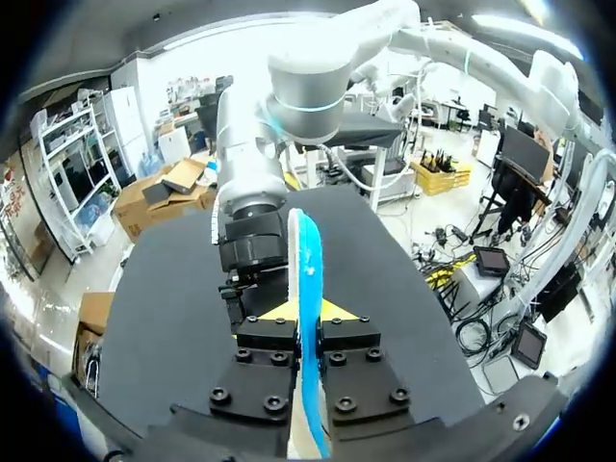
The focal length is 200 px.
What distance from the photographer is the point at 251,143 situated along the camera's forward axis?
0.243 metres

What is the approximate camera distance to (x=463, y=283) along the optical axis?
2.567 ft

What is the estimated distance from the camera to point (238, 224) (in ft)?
0.745

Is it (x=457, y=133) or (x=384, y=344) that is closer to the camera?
(x=384, y=344)

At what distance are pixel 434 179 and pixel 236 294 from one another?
6.923 ft

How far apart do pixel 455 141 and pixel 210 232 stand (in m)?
5.272

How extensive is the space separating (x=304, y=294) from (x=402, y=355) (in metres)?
0.250

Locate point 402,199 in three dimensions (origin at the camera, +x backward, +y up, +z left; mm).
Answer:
(-1826, 254, -902)

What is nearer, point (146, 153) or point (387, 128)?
point (387, 128)

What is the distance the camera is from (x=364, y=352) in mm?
69

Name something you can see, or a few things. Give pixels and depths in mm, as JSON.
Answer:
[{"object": "insole", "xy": [306, 252], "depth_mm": 92}]

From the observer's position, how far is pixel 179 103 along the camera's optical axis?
314.5cm

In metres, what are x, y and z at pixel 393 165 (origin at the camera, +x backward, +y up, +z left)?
(-1.635, 0.536, -0.733)

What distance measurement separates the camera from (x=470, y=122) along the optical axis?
4.308 metres

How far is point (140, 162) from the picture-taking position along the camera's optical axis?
2.463 metres

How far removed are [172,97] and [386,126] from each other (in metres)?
4.502

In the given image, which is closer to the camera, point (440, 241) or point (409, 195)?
point (440, 241)

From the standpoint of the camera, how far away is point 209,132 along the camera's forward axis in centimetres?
268.1
